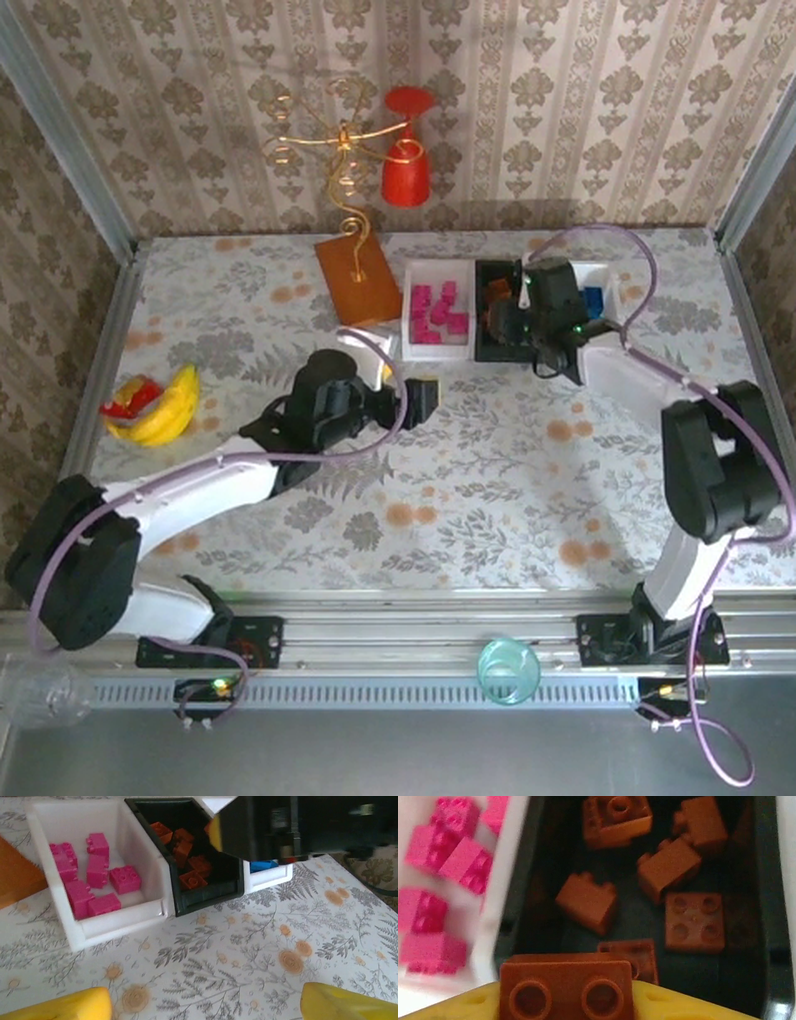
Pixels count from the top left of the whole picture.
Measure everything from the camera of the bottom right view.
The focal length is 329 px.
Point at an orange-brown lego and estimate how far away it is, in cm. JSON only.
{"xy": [567, 1017], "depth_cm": 7.5}
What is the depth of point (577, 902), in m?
0.20
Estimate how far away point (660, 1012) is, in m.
0.07
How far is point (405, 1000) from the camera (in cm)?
19.2
